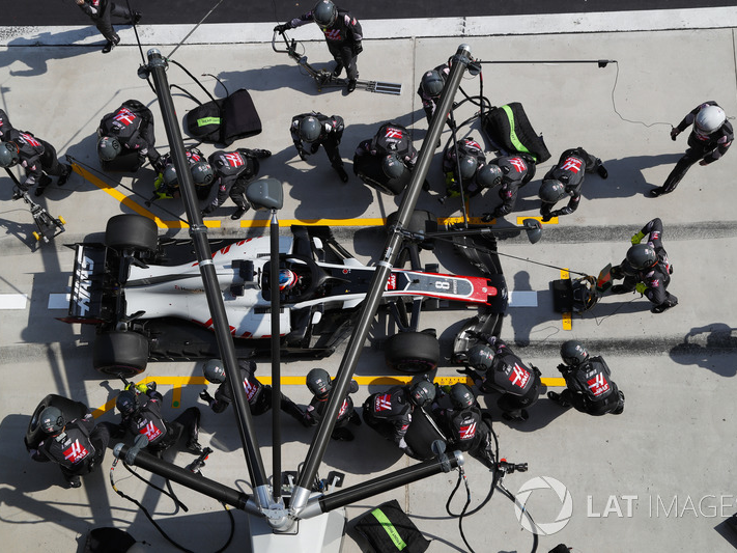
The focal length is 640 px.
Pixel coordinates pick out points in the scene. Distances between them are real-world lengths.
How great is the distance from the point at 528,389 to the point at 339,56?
21.2ft

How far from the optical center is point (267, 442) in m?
9.87

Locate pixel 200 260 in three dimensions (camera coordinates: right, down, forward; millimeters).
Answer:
(-1712, -158, 6472)

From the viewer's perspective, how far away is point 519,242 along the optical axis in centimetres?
1068

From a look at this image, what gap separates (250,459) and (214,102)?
24.7ft

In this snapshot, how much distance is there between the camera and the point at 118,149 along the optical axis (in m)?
10.2

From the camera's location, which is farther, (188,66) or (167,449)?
(188,66)

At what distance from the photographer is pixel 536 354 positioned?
10.2 m

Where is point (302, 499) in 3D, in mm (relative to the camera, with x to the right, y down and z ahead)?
(-625, 2094, 5993)

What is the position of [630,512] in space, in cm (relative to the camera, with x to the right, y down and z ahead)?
(377, 338, 930)

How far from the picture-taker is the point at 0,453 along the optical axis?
987cm

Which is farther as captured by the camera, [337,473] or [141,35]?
[141,35]

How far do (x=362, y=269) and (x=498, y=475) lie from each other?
11.8 feet

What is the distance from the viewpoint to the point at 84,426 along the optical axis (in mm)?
8996

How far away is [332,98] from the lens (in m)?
11.8

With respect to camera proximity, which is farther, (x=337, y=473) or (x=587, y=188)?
(x=587, y=188)

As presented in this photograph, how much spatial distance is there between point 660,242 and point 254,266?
19.9ft

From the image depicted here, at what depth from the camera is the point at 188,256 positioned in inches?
403

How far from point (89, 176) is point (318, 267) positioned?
503 cm

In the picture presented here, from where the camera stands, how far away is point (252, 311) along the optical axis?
950 centimetres

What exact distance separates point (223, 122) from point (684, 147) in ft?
26.6
